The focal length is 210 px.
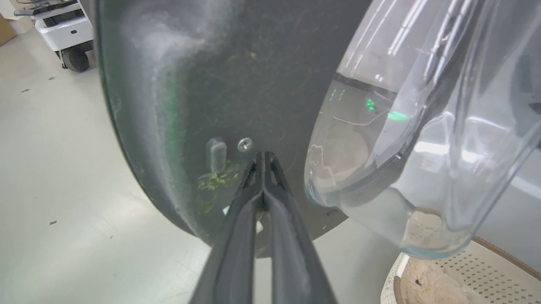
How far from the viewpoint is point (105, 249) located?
21.81 inches

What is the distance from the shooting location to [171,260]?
571mm

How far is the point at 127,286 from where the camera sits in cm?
52.9

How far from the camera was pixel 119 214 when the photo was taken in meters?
0.598

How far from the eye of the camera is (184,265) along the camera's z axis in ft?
1.835

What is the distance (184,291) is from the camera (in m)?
0.513

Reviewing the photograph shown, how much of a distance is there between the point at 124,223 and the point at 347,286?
0.640 m

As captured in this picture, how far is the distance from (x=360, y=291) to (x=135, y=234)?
638mm

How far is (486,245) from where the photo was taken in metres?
0.384

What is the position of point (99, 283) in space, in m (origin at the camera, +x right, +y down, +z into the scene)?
(-0.447, 0.362, 0.524)

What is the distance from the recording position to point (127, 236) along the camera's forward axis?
1.949 ft

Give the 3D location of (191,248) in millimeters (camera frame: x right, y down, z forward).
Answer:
(-219, 290, 588)

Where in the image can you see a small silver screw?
(244,144)
